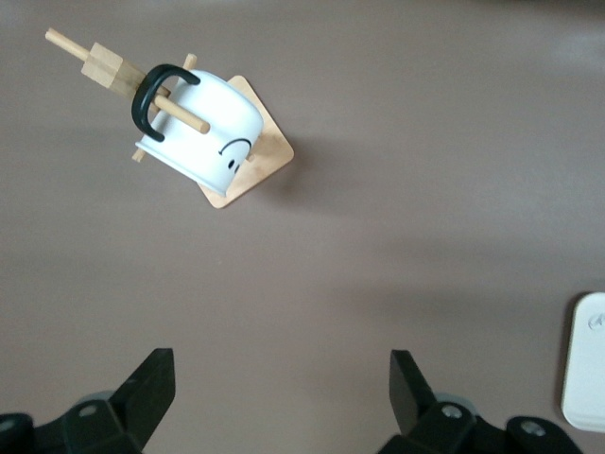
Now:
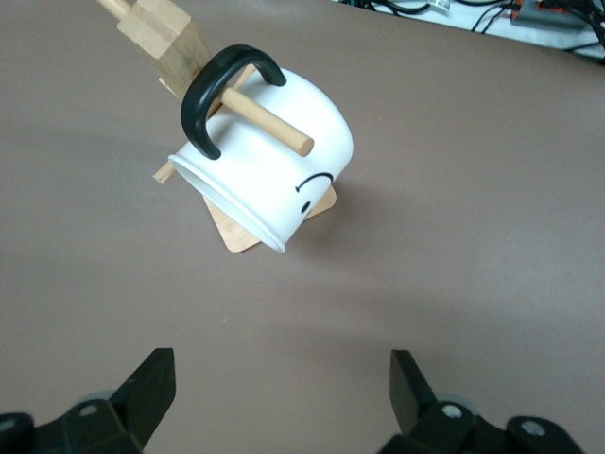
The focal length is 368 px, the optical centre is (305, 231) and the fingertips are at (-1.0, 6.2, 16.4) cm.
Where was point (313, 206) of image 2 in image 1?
[239, 163]
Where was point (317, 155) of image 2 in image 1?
[229, 128]
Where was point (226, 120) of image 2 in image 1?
[165, 114]
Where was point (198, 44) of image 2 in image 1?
[133, 71]
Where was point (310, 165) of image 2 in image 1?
[226, 135]
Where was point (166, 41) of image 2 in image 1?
[111, 76]
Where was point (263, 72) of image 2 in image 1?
[183, 78]
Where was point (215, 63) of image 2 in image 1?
[147, 80]
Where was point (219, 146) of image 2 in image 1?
[163, 132]
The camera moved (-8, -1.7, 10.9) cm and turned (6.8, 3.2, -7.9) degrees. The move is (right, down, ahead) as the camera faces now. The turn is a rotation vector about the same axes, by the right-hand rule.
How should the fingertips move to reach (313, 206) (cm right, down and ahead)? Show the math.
In image 1: (239, 163)
Lens distortion: small
Without the rotation = (239, 163) rotated by (-6.8, -3.2, 7.9) degrees = (226, 197)
Shift in x = 226 - 313 = -87 px
Pixels from centre = 226 - 305 = -79 px
Depth = (focal length × move right - pixels from centre × move ahead) / shift = (368 × (-8) - (-79) × 10.9) / (-87) = (-2944 - (-861.1)) / (-87) = -2082.9 / (-87) = 23.9 cm
Right of the camera = (x - centre x) × depth / focal length = (313 - 305) × 23.9 / 368 = 0.5 cm
Down from the camera = (y - centre y) × depth / focal length = (206 - 231) × 23.9 / 368 = -1.6 cm
Offset = (right, down, depth) - fingertips = (0.5, -1.6, 23.9) - (-1.0, 6.2, 16.4) = (1.5, -7.8, 7.5) cm
Would closing now pinch that exact spot? no
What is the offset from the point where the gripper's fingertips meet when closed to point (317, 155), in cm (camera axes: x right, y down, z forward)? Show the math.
In image 1: (229, 128)
Lens distortion: small
Without the rotation = (229, 128) rotated by (-6.8, -3.2, 7.9) degrees = (221, 162)
Shift in x = 221 - 317 = -96 px
Pixels from centre = 221 - 305 = -84 px
Depth = (focal length × move right - pixels from centre × move ahead) / shift = (368 × (-8) - (-84) × 10.9) / (-96) = (-2944 - (-915.6)) / (-96) = -2028.4 / (-96) = 21.1 cm
Right of the camera = (x - centre x) × depth / focal length = (317 - 305) × 21.1 / 368 = 0.7 cm
Down from the camera = (y - centre y) × depth / focal length = (155 - 231) × 21.1 / 368 = -4.4 cm
Offset = (right, down, depth) - fingertips = (0.7, -4.4, 21.1) - (-1.0, 6.2, 16.4) = (1.7, -10.6, 4.7) cm
Would closing now pinch that exact spot? no
